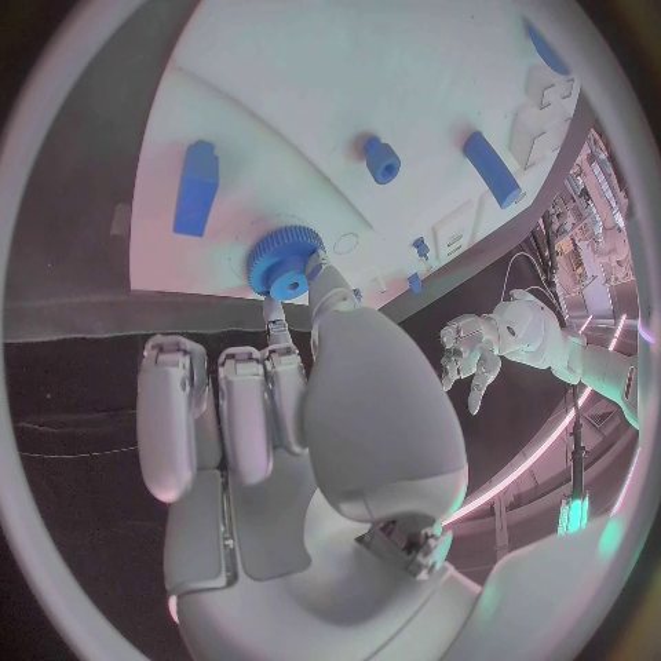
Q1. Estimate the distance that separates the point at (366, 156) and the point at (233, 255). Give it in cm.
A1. Best guess: 9.3cm.

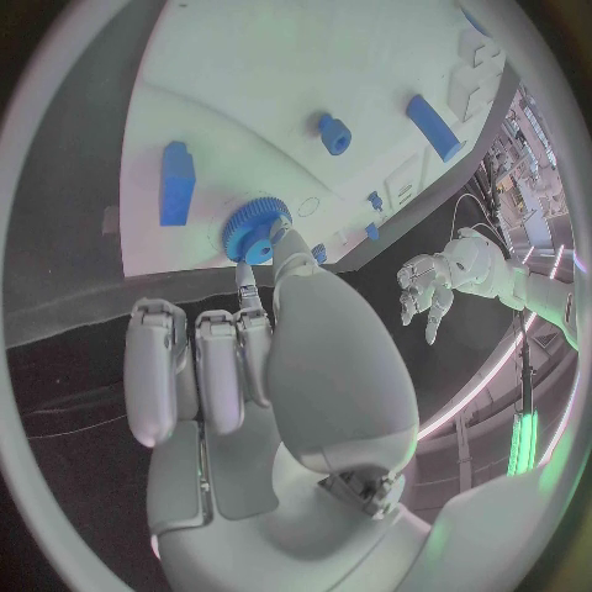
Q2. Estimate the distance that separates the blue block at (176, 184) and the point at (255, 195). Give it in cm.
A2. Best guess: 6.8cm.

